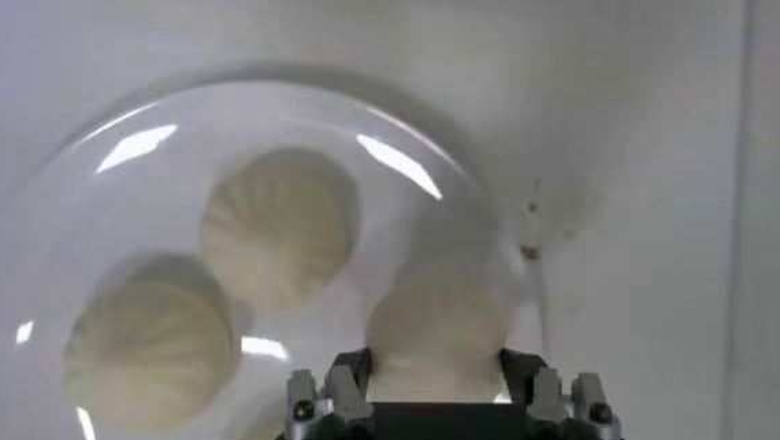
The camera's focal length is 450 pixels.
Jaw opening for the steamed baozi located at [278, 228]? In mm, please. I'd estimate 90 millimeters.
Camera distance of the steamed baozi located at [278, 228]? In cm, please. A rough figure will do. It's roughly 28 centimeters from the lens.
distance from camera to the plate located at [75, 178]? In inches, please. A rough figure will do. The depth is 10 inches.
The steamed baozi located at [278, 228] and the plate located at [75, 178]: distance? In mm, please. Just about 115 millimeters.
